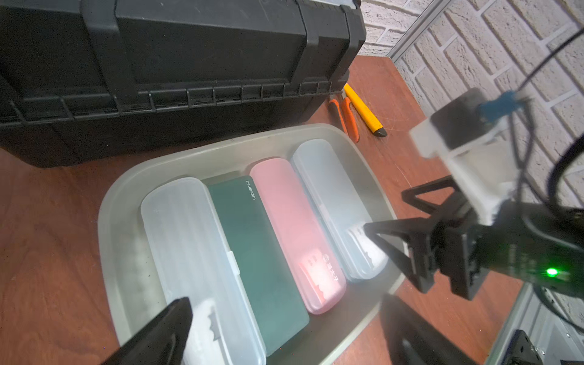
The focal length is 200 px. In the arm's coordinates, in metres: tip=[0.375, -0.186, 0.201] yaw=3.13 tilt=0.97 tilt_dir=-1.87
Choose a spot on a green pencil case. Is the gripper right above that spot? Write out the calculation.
Green pencil case: at (280, 313)
Where the gripper would land: (234, 297)
Offset right in the image ≈ 0.058 m
Offset up in the image ≈ -0.017 m
Image right, in the arm's axes = (cos(yaw), sin(yaw)) = (cos(3.13), sin(3.13)) = (-1.000, 0.012)
Image up, in the arm's axes = (-sin(yaw), cos(yaw)) = (-0.012, -1.000)
Move = offset right × image right + offset up × image up = 0.058 × (-1.000, 0.012) + (-0.017) × (-0.012, -1.000) = (-0.058, 0.018) m
Goal = tip + move = (0.375, -0.186) + (-0.058, 0.018) = (0.317, -0.168) m
Length of the move = √((-0.058)² + 0.018²) = 0.061 m
Lined up (within 0.02 m)? 0.061 ≥ 0.02, so no
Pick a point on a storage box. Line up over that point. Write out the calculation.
Storage box: at (337, 203)
Where the gripper would land: (234, 297)
Offset right in the image ≈ 0.149 m
Offset up in the image ≈ 0.124 m
Image right, in the arm's axes = (cos(yaw), sin(yaw)) = (cos(3.13), sin(3.13)) = (-1.000, 0.012)
Image up, in the arm's axes = (-sin(yaw), cos(yaw)) = (-0.012, -1.000)
Move = offset right × image right + offset up × image up = 0.149 × (-1.000, 0.012) + 0.124 × (-0.012, -1.000) = (-0.150, -0.122) m
Goal = tip + move = (0.375, -0.186) + (-0.150, -0.122) = (0.225, -0.308) m
Length of the move = √((-0.150)² + (-0.122)²) = 0.193 m
Lined up before moving (within 0.02 m)? 0.193 ≥ 0.02, so no
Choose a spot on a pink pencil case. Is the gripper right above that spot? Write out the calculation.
Pink pencil case: at (313, 264)
Where the gripper would land: (234, 297)
Offset right in the image ≈ 0.112 m
Offset up in the image ≈ 0.039 m
Image right, in the arm's axes = (cos(yaw), sin(yaw)) = (cos(3.13), sin(3.13)) = (-1.000, 0.012)
Image up, in the arm's axes = (-sin(yaw), cos(yaw)) = (-0.012, -1.000)
Move = offset right × image right + offset up × image up = 0.112 × (-1.000, 0.012) + 0.039 × (-0.012, -1.000) = (-0.112, -0.038) m
Goal = tip + move = (0.375, -0.186) + (-0.112, -0.038) = (0.263, -0.224) m
Length of the move = √((-0.112)² + (-0.038)²) = 0.118 m
Lined up (within 0.02 m)? 0.118 ≥ 0.02, so no
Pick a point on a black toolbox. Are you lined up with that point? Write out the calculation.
Black toolbox: at (122, 76)
Where the gripper would land: (234, 297)
Offset right in the image ≈ -0.120 m
Offset up in the image ≈ 0.150 m
Image right, in the arm's axes = (cos(yaw), sin(yaw)) = (cos(3.13), sin(3.13)) = (-1.000, 0.012)
Image up, in the arm's axes = (-sin(yaw), cos(yaw)) = (-0.012, -1.000)
Move = offset right × image right + offset up × image up = -0.120 × (-1.000, 0.012) + 0.150 × (-0.012, -1.000) = (0.118, -0.151) m
Goal = tip + move = (0.375, -0.186) + (0.118, -0.151) = (0.493, -0.337) m
Length of the move = √(0.118² + (-0.151)²) = 0.192 m
Lined up (within 0.02 m)? 0.192 ≥ 0.02, so no
